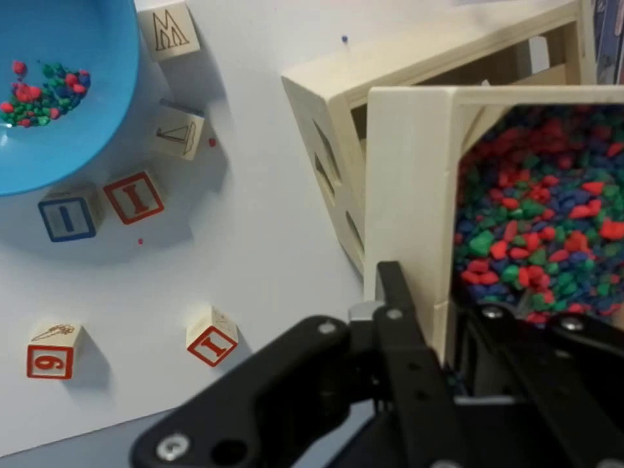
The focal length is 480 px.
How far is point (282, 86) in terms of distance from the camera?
346 millimetres

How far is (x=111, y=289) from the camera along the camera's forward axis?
0.380m

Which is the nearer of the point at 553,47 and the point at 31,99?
the point at 553,47

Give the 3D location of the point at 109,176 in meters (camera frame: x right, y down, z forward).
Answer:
(-0.143, -0.041, 0.346)

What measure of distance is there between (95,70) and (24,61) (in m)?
0.041

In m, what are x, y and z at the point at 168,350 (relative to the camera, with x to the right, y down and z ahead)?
(-0.122, 0.099, 0.410)

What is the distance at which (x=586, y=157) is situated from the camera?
17.4cm

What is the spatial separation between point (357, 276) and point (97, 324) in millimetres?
216

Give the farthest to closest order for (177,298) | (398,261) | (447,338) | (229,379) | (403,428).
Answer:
(177,298) > (398,261) > (447,338) > (229,379) > (403,428)

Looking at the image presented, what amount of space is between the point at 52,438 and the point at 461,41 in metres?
0.445

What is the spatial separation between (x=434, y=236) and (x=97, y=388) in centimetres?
37.2

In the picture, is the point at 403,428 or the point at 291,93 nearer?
the point at 403,428

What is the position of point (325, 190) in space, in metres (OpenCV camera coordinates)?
(0.010, -0.032, 0.351)

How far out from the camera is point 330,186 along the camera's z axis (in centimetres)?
33.2

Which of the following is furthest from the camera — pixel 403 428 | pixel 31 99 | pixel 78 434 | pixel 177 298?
pixel 78 434

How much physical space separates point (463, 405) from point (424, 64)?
170 mm

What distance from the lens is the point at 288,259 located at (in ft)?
1.310

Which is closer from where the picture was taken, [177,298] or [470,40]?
[470,40]

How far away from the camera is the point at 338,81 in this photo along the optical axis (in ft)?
0.800

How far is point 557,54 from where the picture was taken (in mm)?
244

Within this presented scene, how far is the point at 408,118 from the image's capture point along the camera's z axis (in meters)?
0.150

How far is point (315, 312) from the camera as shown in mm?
425

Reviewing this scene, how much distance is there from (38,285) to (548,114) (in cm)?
36.2
